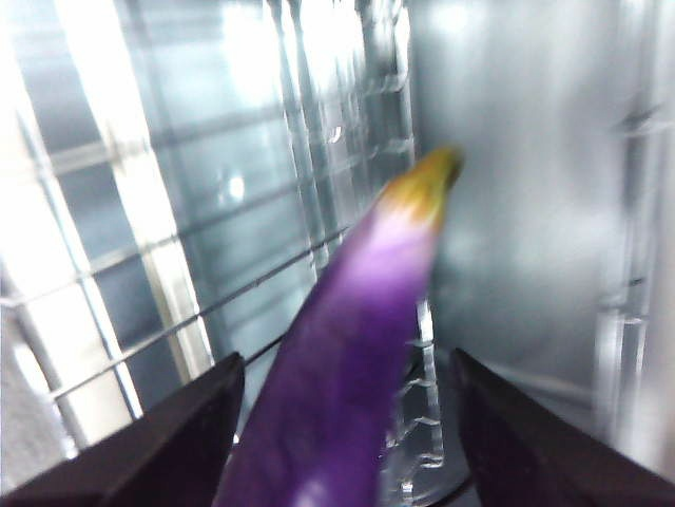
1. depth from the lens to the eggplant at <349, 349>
Maybe 5.2 inches.
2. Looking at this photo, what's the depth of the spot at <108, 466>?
2.9 inches.
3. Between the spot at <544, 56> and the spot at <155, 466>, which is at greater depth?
The spot at <544, 56>.
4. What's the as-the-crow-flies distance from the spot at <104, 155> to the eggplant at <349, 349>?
Around 4.6 inches.
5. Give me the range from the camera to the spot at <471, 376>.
Around 4.1 inches.
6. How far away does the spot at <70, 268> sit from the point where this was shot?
It's roughly 6.8 inches from the lens.
